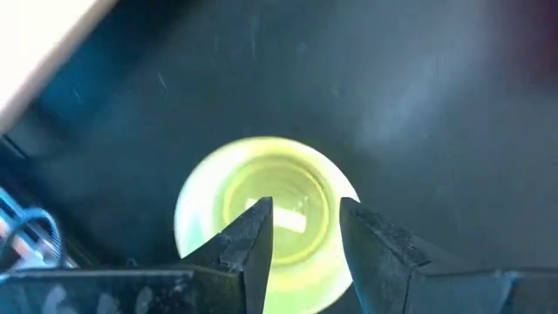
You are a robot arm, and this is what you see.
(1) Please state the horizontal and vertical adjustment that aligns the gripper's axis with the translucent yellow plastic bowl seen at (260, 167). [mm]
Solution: left: 27 and down: 23
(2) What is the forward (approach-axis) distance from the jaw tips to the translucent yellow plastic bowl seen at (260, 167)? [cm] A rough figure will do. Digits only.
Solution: 10
